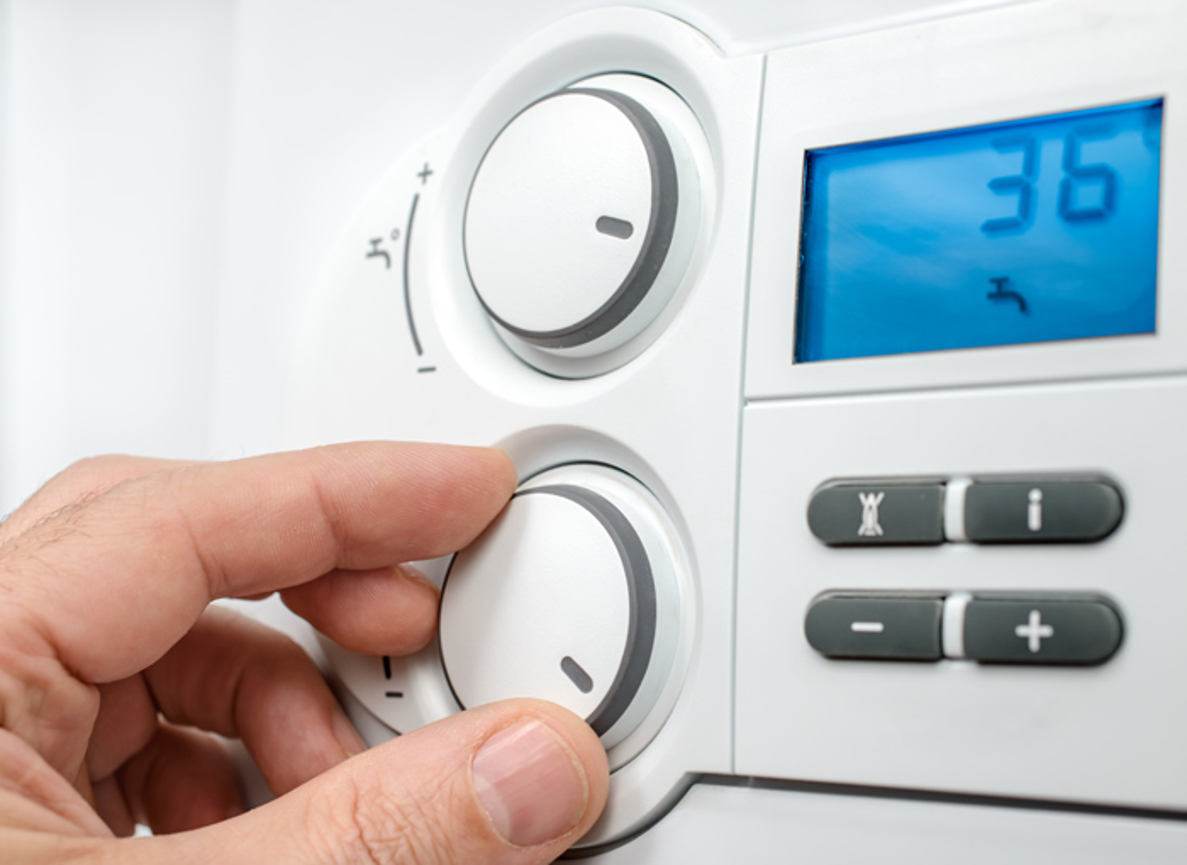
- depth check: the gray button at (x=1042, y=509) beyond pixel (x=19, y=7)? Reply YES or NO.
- NO
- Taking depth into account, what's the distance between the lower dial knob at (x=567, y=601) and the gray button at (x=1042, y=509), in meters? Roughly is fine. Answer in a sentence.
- The 3D distance between the lower dial knob at (x=567, y=601) and the gray button at (x=1042, y=509) comes to 0.07m.
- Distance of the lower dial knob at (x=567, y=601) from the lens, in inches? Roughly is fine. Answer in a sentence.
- The lower dial knob at (x=567, y=601) is at a depth of 9in.
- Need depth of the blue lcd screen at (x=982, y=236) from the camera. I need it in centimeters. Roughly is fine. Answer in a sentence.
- The z-distance from the camera to the blue lcd screen at (x=982, y=236) is 22cm.
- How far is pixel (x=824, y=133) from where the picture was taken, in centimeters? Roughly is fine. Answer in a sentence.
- In camera coordinates, pixel (x=824, y=133) has a depth of 23cm.
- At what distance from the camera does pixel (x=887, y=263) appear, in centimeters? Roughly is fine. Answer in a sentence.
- The range from the camera to pixel (x=887, y=263) is 22cm.
